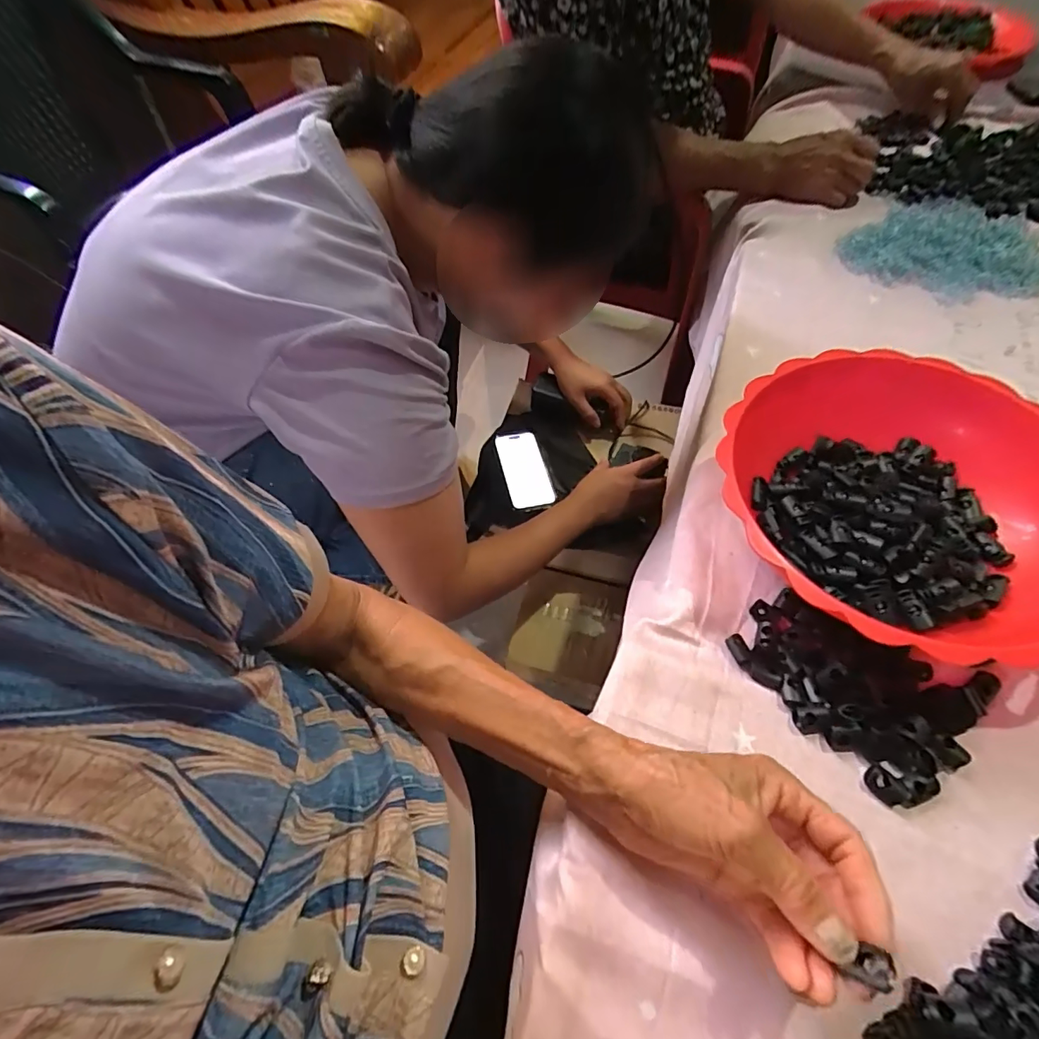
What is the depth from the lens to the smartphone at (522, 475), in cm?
79.1
